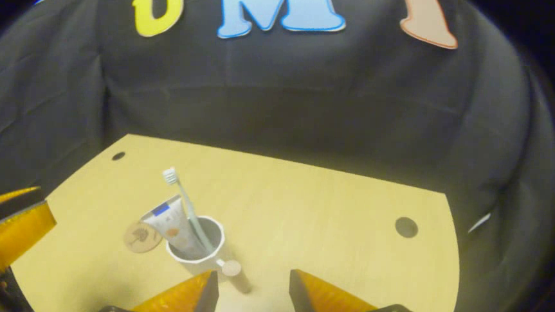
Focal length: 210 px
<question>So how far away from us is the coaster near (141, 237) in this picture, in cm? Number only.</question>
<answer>28.6</answer>
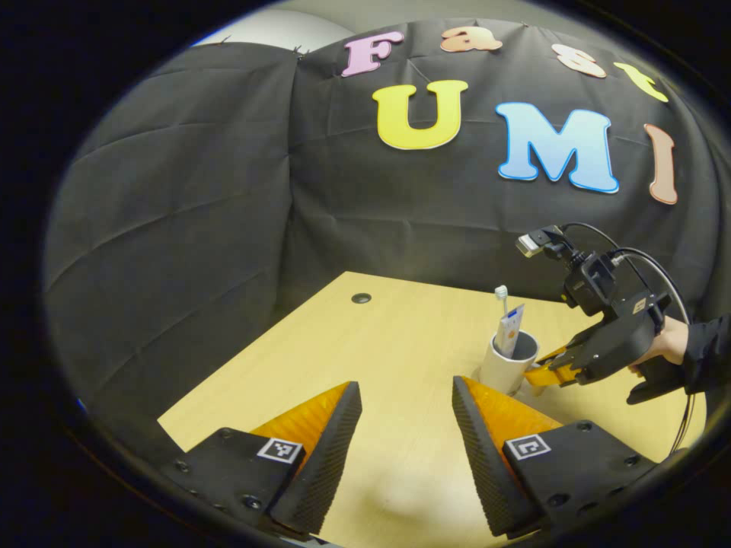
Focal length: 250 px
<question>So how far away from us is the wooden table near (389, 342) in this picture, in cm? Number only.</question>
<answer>51.0</answer>
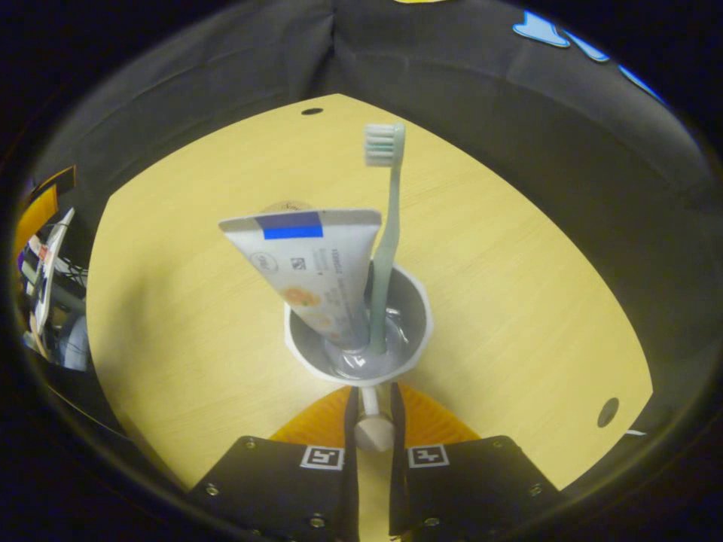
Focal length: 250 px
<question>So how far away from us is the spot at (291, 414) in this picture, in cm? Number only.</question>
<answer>16.3</answer>
